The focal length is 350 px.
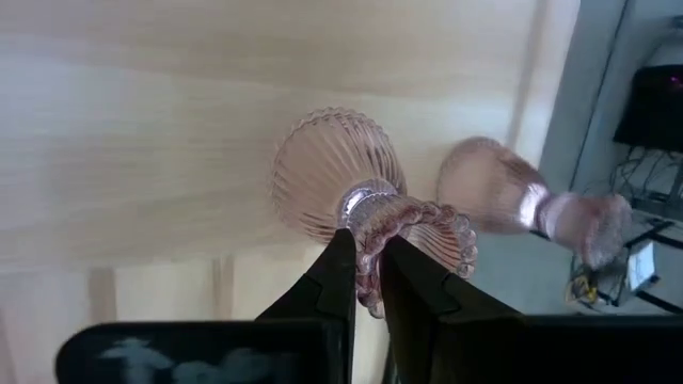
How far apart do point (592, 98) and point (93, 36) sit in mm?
2282

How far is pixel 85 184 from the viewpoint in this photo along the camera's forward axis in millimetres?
144

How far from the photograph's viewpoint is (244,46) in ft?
0.518

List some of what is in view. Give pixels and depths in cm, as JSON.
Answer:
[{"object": "pink holder", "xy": [367, 203], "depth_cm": 14.4}]

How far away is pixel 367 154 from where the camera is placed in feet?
0.538

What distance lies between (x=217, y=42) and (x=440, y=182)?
6.35 inches

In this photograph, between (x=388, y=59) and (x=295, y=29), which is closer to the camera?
(x=295, y=29)

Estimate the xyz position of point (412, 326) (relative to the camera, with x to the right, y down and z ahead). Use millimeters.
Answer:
(16, 29, 74)

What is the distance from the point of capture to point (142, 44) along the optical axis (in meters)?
0.140

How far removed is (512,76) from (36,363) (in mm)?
423

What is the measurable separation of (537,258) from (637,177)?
0.928 metres

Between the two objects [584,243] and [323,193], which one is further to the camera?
[584,243]

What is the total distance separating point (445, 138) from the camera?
0.228 metres

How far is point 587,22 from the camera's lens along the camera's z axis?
1.653 m

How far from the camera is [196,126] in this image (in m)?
0.158

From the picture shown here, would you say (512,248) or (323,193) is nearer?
(323,193)

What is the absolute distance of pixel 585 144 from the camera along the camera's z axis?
1951 mm

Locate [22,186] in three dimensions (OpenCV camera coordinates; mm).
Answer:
(-124, -1, 135)
